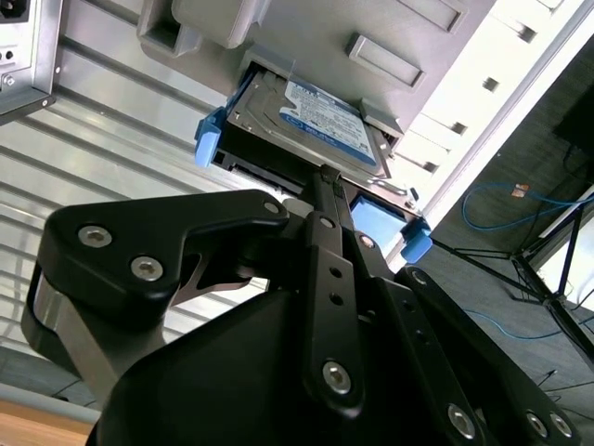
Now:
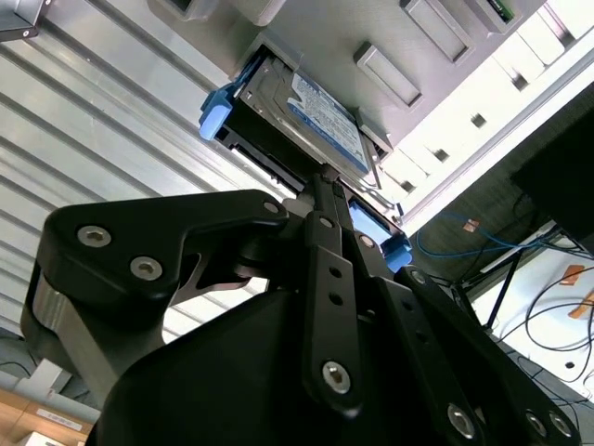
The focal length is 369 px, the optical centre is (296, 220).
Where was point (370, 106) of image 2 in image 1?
[373, 95]
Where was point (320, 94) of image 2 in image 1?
[318, 95]
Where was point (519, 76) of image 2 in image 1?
[525, 28]
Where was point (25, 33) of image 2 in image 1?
[44, 103]
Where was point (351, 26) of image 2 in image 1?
[336, 22]
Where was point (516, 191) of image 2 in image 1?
[563, 145]
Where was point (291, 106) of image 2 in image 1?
[284, 115]
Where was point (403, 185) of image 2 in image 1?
[425, 166]
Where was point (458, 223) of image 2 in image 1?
[504, 191]
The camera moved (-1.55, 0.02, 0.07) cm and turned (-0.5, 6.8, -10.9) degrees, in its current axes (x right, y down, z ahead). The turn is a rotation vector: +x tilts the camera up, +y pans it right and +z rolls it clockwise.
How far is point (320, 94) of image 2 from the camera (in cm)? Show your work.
In image 1: (318, 95)
Lens distortion: small
With the camera's turn undone = (318, 95) rotated by (0.5, -6.8, 10.9) degrees = (298, 94)
Shift in x = 298 - 320 = -22 px
Pixels from centre = 298 - 296 = 2 px
Depth = (focal length · move right - pixels from centre · move ahead) / shift = (369 · (-1.55) - 2 · 0.07) / (-22) = (-571.95 - 0.14) / (-22) = -572.09 / (-22) = 26.0 cm
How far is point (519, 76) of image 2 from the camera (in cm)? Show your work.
In image 1: (525, 28)
Lens distortion: small
With the camera's turn undone = (525, 28) rotated by (0.5, -6.8, 10.9) degrees = (499, 77)
Shift in x = 499 - 519 = -20 px
Pixels from centre = 499 - 296 = 203 px
Depth = (focal length · move right - pixels from centre · move ahead) / shift = (369 · (-1.55) - 203 · 0.07) / (-20) = (-571.95 - 14.21) / (-20) = -586.16 / (-20) = 29.3 cm
